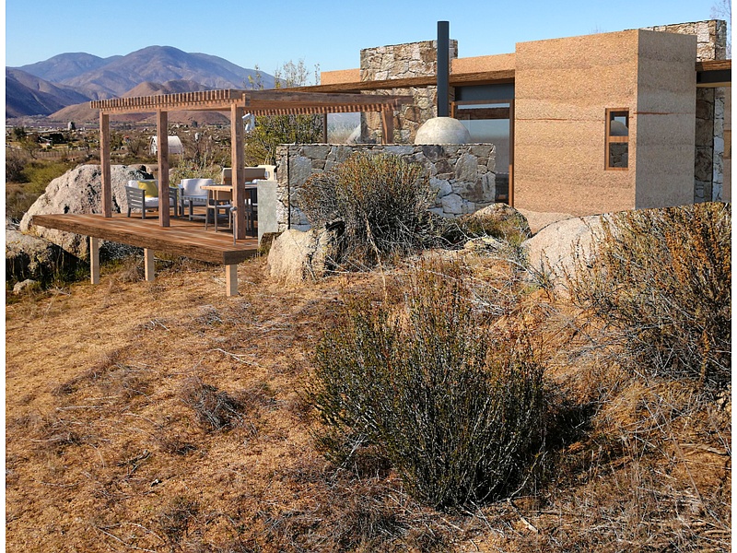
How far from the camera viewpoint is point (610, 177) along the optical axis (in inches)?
524

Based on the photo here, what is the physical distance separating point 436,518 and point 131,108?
10.1 m

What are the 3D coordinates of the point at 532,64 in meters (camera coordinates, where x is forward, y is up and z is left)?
(14.12, 3.60, -2.79)

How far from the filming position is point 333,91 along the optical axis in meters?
18.7

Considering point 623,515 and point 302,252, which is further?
point 302,252

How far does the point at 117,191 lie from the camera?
15414 mm

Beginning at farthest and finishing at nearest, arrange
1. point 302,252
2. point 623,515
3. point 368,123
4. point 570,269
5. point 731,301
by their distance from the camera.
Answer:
point 368,123 → point 302,252 → point 570,269 → point 731,301 → point 623,515

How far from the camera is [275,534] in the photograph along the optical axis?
4.80m

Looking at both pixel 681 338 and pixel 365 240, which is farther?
pixel 365 240

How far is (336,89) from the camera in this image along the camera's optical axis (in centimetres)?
1839

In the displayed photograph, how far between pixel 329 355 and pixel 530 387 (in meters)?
1.36

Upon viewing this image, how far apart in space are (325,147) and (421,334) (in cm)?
668

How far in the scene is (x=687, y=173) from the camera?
14.7m

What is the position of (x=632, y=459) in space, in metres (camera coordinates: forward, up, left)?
(4.98, -1.10, -1.58)

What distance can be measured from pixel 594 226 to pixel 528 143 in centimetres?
695

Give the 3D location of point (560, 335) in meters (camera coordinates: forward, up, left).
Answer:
(6.40, -0.46, -1.48)

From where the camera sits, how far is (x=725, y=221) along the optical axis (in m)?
5.63

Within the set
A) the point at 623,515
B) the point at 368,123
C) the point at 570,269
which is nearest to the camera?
the point at 623,515

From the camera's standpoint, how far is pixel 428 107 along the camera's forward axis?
16344mm

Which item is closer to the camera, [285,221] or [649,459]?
[649,459]

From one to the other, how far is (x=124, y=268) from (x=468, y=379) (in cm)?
994

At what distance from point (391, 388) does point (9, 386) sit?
478cm

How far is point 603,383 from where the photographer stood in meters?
5.64
